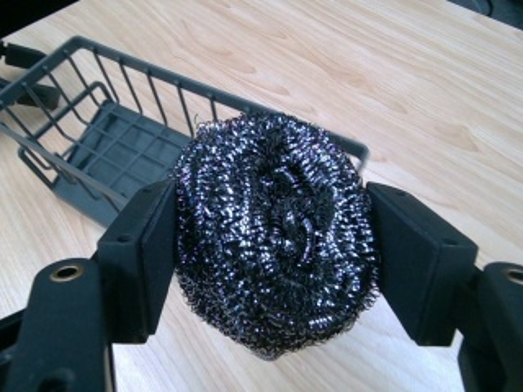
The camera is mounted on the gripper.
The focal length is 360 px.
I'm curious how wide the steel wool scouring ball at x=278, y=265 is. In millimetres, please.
It measures about 49mm.
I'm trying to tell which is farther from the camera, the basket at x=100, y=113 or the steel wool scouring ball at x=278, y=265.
My answer is the basket.
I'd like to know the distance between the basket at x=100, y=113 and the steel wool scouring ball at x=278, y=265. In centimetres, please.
Around 27.8cm.
